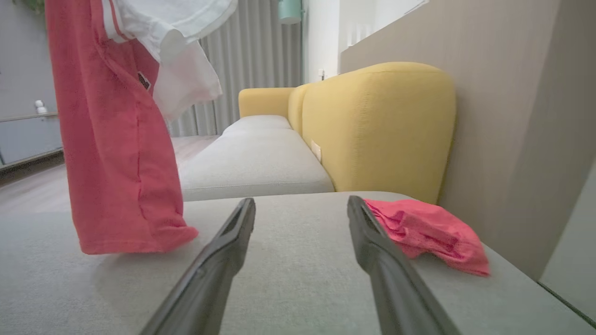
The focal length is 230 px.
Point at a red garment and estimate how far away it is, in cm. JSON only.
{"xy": [118, 150], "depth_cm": 24.4}
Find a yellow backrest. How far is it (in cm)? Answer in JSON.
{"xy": [379, 110], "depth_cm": 60.0}
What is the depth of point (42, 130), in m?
2.022
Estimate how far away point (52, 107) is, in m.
2.490
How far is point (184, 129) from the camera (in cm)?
367.2
